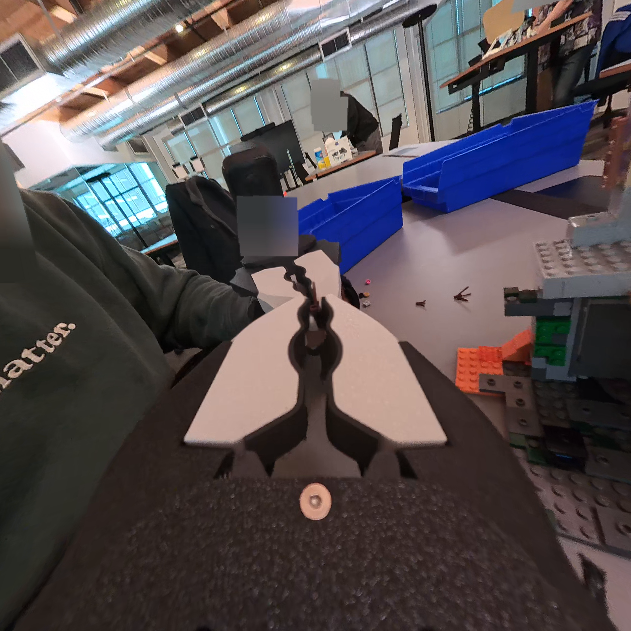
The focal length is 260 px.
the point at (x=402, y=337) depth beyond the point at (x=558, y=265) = 14.2 cm.
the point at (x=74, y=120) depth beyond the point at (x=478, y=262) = 397.8 cm.
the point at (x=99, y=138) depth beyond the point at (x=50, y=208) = 462.0 cm.
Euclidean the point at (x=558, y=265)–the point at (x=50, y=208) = 46.3 cm.
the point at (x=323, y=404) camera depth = 24.8 cm.
